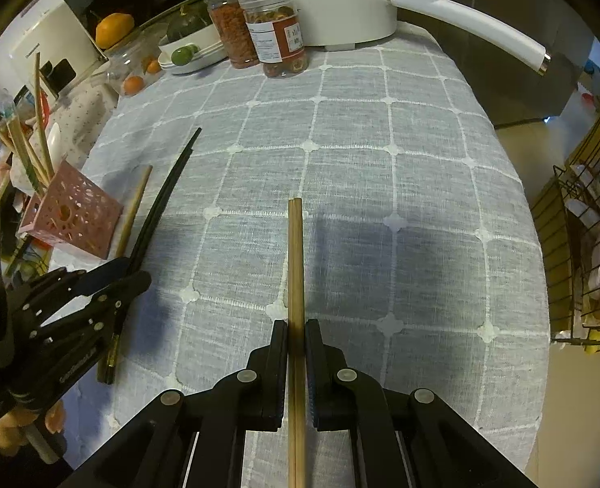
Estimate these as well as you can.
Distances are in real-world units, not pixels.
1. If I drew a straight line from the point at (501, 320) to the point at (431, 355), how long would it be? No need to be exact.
About 2 in.
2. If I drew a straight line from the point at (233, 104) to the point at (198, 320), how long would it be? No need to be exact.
About 9 in.
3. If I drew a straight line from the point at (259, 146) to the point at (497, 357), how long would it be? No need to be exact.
About 10 in.
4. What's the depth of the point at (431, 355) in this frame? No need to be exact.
About 5 in.
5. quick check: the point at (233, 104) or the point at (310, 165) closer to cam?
The point at (310, 165).
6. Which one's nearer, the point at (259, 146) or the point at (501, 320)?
The point at (501, 320).
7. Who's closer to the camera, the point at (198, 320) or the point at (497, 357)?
The point at (497, 357).
